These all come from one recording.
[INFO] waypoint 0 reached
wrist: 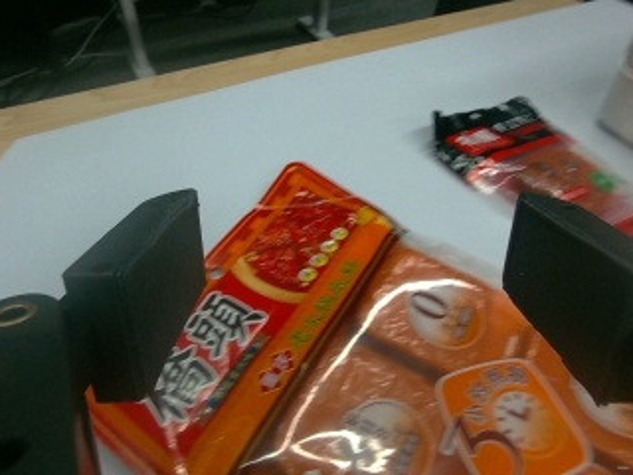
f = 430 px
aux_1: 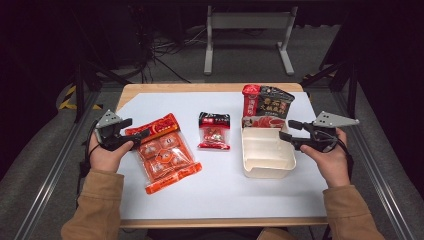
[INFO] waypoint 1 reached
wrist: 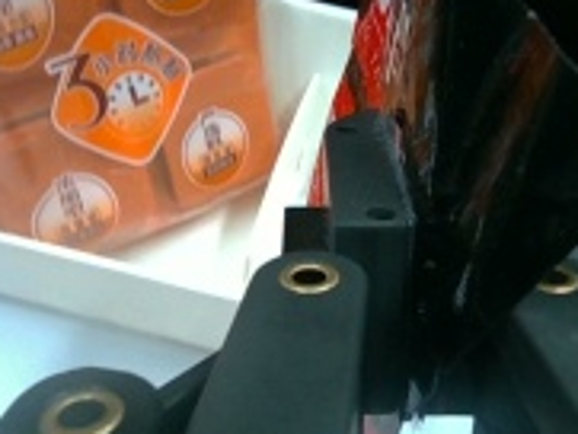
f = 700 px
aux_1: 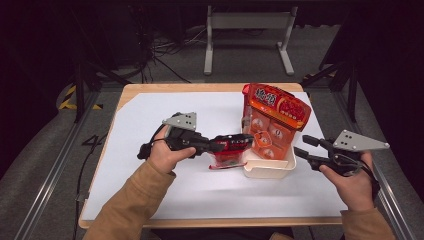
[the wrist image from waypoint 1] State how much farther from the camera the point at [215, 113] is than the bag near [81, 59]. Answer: Around 4.5 cm.
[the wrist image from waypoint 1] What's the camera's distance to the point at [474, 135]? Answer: Around 7.6 cm.
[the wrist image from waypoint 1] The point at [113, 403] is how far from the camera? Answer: Around 6.3 cm.
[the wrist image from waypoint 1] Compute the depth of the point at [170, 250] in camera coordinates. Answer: Around 32.1 cm.
